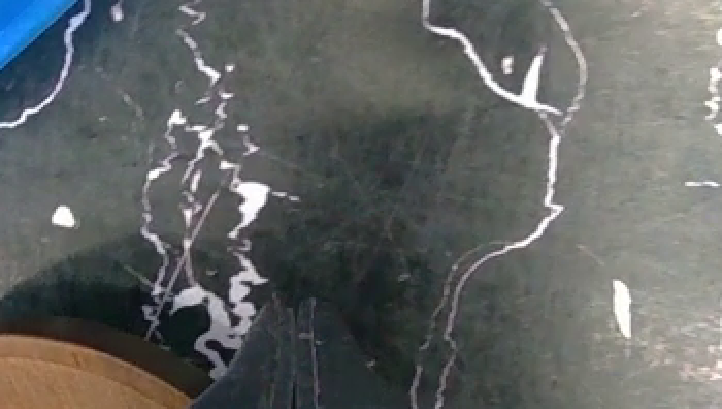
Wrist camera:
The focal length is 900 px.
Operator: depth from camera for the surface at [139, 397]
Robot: 14.2 cm
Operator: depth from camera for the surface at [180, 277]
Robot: 16.6 cm
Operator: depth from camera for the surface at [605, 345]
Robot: 15.8 cm
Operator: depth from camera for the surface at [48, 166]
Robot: 16.4 cm
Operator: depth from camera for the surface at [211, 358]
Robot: 16.9 cm
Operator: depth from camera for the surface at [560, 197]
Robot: 15.3 cm
